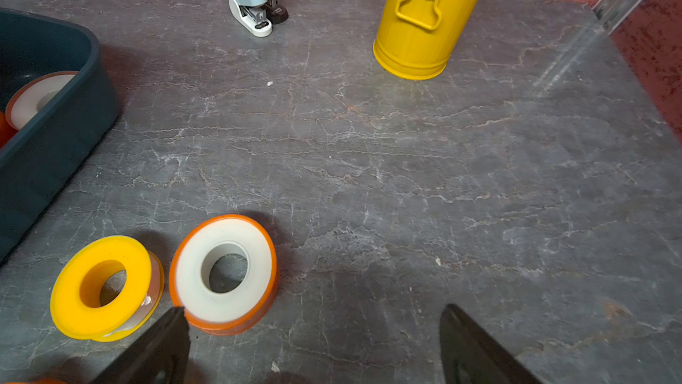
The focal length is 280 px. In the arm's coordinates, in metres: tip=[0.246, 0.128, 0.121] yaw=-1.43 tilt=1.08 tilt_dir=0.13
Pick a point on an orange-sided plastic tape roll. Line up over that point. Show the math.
Orange-sided plastic tape roll: at (227, 313)
Where the gripper would land: (307, 350)
Offset right in the image: about -0.050 m
Offset up in the image: about 0.016 m
Image right, in the arm's axes = (cos(yaw), sin(yaw)) = (cos(-1.43), sin(-1.43)) = (0.140, -0.990)
Image up, in the arm's axes = (-sin(yaw), cos(yaw)) = (0.990, 0.140)
Move = offset right * image right + offset up * image up = -0.050 * (0.140, -0.990) + 0.016 * (0.990, 0.140) = (0.009, 0.052) m
Target = tip + move = (0.246, 0.128) + (0.009, 0.052) = (0.255, 0.180) m
Length of the move = sqrt(0.009^2 + 0.052^2) = 0.053 m
Lined up already (within 0.02 m)? 0.053 >= 0.02, so no
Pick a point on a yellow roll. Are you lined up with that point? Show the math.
Yellow roll: at (82, 318)
Where the gripper would land: (307, 350)
Offset right in the image: about -0.136 m
Offset up in the image: about 0.012 m
Image right, in the arm's axes = (cos(yaw), sin(yaw)) = (cos(-1.43), sin(-1.43)) = (0.140, -0.990)
Image up, in the arm's axes = (-sin(yaw), cos(yaw)) = (0.990, 0.140)
Move = offset right * image right + offset up * image up = -0.136 * (0.140, -0.990) + 0.012 * (0.990, 0.140) = (-0.007, 0.136) m
Target = tip + move = (0.246, 0.128) + (-0.007, 0.136) = (0.239, 0.264) m
Length of the move = sqrt((-0.007)^2 + 0.136^2) = 0.136 m
Lined up (within 0.02 m)? 0.136 >= 0.02, so no
